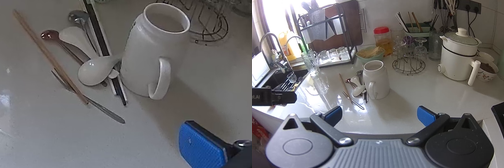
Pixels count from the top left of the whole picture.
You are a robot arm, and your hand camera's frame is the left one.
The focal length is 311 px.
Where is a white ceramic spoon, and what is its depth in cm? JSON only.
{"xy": [95, 69], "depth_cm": 50.9}
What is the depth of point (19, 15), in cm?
59.9
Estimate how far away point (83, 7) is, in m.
0.63
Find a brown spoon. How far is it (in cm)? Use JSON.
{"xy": [50, 37], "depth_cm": 56.6}
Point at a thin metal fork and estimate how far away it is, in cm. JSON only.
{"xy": [94, 103], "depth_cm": 47.6}
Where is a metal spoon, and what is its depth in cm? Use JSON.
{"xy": [79, 18], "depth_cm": 60.7}
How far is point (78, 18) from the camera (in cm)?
60.7
